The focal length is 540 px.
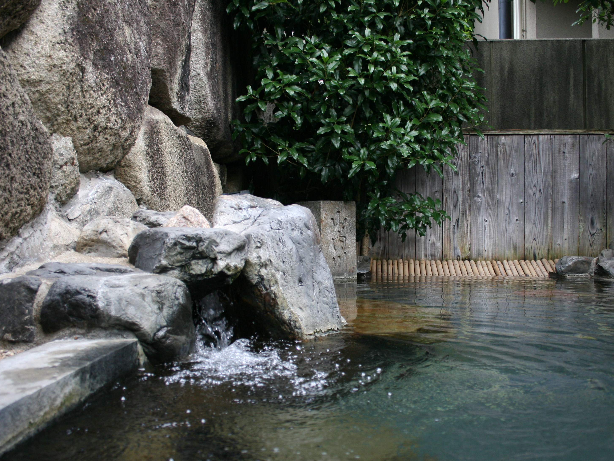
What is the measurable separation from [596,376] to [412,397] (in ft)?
2.35

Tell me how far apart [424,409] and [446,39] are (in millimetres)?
4698

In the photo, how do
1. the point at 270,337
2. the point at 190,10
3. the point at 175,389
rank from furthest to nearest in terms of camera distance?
the point at 190,10
the point at 270,337
the point at 175,389

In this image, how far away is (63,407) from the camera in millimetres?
1456

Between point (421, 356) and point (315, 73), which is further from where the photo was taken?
point (315, 73)

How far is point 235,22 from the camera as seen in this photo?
4.97 m

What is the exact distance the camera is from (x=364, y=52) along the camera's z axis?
5.10m

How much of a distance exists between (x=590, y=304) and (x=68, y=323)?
321 cm

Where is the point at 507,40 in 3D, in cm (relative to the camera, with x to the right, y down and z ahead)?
(256, -241, 679)

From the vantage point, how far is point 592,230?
6497 mm

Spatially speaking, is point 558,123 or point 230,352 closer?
point 230,352

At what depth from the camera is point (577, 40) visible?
6.73m

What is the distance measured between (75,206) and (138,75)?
3.16 ft

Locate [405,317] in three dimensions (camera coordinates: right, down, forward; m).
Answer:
(0.59, 0.52, 3.22)

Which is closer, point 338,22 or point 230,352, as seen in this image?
point 230,352

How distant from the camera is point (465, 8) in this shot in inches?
226

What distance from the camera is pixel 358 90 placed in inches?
206

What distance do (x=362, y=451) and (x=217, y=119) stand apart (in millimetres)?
3788

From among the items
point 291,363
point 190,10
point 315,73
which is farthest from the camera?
point 315,73

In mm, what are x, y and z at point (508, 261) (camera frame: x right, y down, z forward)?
(2460, 383, 6506)

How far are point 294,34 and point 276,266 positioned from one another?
3.45 m

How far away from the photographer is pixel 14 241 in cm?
226

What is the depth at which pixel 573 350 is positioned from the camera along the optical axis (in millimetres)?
2264
